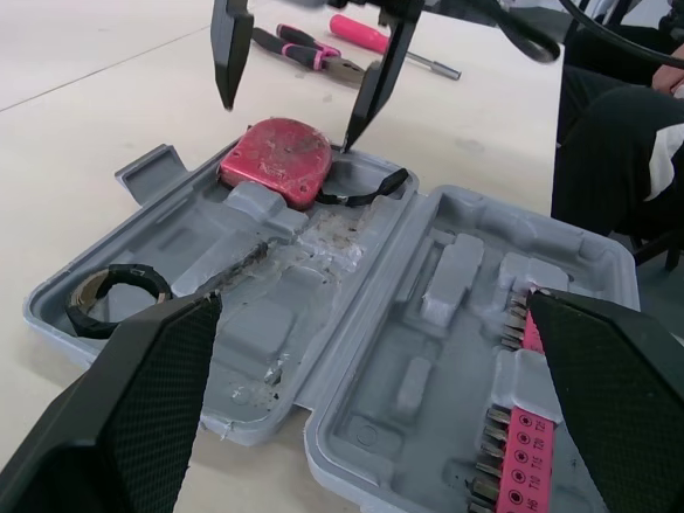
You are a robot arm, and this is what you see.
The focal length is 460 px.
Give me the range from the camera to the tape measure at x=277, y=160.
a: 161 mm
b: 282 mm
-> b
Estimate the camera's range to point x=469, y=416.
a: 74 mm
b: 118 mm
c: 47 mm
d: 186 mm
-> d
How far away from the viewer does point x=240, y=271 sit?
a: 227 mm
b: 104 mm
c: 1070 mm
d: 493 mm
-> a
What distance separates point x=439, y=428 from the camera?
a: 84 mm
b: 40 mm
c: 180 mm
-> c
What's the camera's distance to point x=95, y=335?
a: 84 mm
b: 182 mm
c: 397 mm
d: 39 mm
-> b
